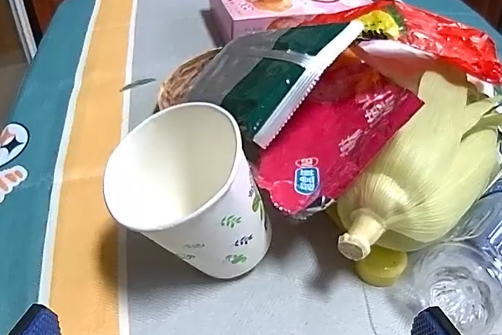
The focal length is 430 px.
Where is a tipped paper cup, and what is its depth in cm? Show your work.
Location: (185, 189)
Endpoints: (155, 113), (209, 277)
Span in the image = √((209 − 155)² + (277 − 113)²) = 173 px
True span ≈ 9.2 cm
Depth = focal length × true span / span in the image = 430 × 9.2 / 173 = 22.9 cm
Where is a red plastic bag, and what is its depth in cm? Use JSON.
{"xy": [441, 38], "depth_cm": 26.8}
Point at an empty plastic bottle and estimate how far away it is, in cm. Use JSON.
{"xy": [501, 245], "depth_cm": 18.7}
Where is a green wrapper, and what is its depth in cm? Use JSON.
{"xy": [280, 73], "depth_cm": 27.3}
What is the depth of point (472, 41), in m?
0.28
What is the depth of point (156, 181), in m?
0.23
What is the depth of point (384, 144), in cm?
20.8
